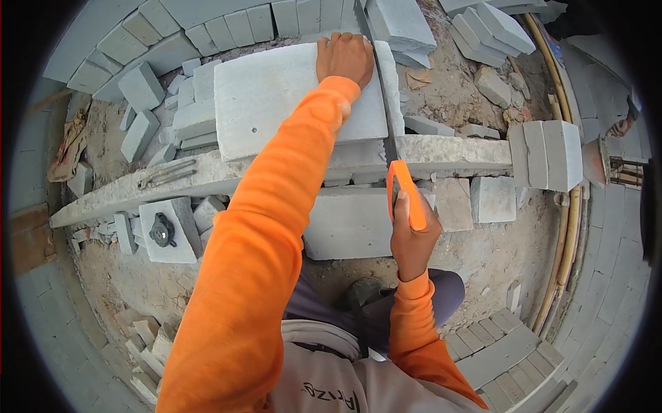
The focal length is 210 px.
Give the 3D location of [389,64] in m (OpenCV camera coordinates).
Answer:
(0.103, -0.272, 0.309)

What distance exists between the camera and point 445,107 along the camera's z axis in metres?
0.70

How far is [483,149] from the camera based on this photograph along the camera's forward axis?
48.2 centimetres

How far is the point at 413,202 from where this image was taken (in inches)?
11.89

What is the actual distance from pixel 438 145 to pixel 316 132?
381 mm

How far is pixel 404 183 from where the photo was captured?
313 mm

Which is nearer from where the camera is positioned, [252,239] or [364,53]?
[252,239]

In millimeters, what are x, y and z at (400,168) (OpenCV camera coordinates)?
(106, -69, 320)

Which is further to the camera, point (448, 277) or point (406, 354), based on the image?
point (448, 277)

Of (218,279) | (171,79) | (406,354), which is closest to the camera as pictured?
(218,279)

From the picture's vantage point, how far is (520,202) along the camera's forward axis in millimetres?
785

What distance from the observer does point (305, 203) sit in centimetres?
22.1

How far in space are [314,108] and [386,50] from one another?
220 millimetres

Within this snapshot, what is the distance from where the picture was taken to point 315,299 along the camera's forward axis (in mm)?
491

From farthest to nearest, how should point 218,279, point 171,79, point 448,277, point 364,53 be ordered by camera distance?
point 171,79, point 448,277, point 364,53, point 218,279

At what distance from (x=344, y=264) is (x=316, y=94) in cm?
59.1

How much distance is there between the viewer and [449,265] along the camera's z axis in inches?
30.16

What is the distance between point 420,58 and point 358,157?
502 mm

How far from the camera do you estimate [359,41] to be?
25.1 centimetres

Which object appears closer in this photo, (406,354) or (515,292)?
(406,354)

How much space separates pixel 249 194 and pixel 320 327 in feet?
1.32

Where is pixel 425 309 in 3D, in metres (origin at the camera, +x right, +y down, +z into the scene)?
(0.157, 0.167, 0.313)

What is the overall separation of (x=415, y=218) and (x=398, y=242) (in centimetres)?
4.4
